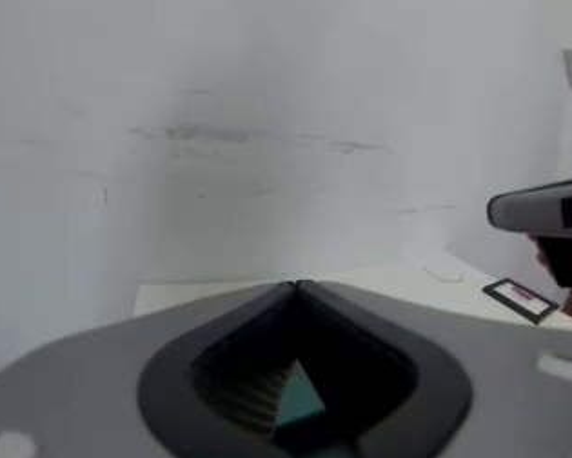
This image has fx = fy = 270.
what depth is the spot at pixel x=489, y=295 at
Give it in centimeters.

55.4 cm

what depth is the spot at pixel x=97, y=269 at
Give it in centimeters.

43.8 cm

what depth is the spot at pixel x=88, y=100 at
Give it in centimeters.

32.8 cm

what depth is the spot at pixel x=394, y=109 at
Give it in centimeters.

52.8 cm

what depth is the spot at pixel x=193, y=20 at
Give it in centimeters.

33.1 cm

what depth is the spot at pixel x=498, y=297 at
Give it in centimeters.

53.7 cm

